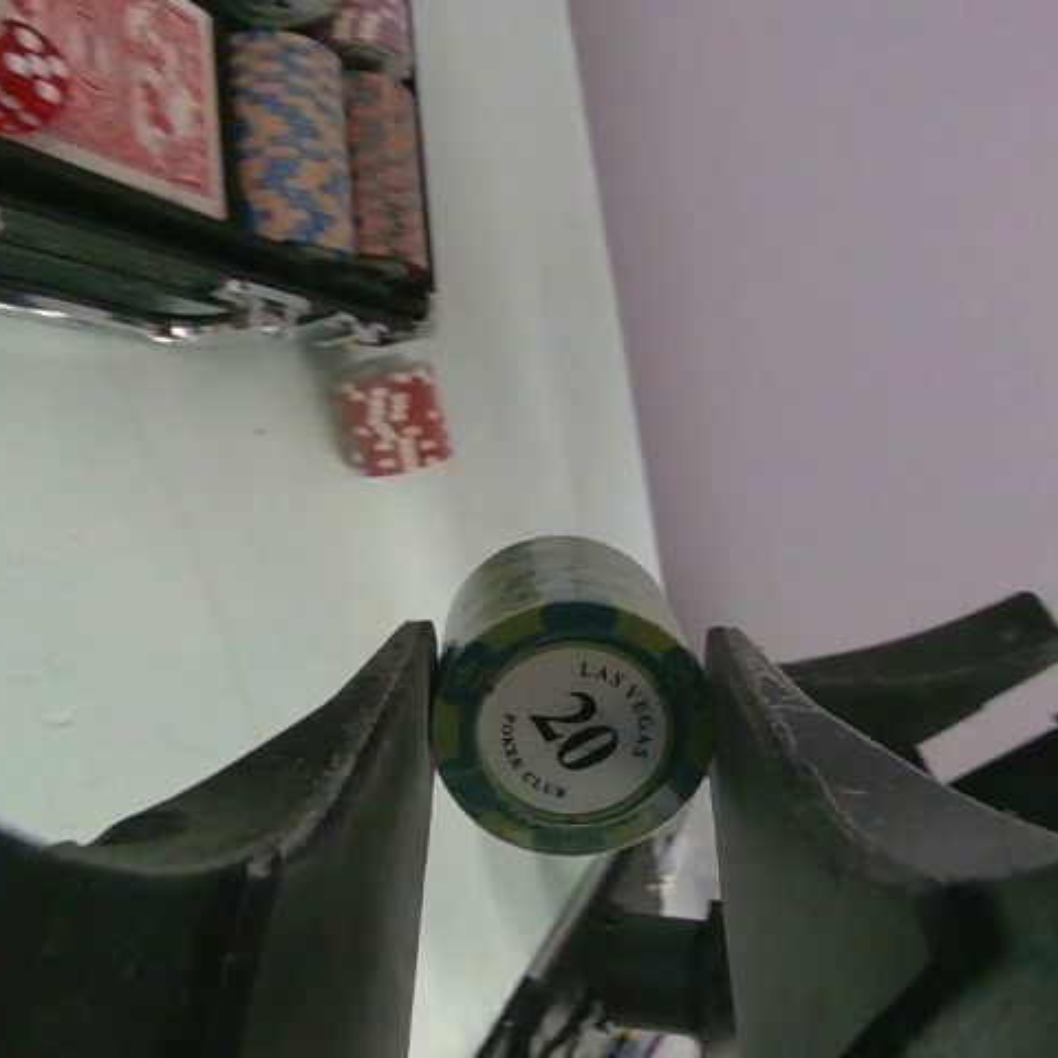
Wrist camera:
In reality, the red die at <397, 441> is 36 mm wide.
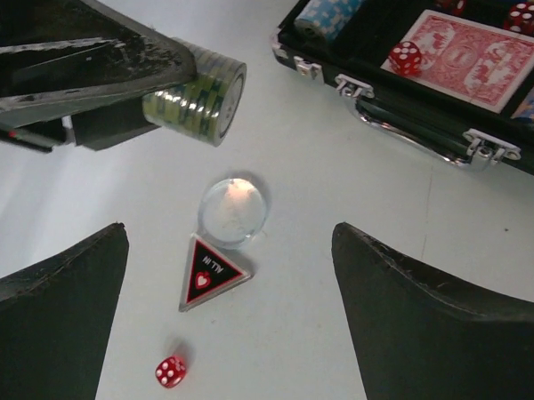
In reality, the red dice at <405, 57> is 23 mm wide.
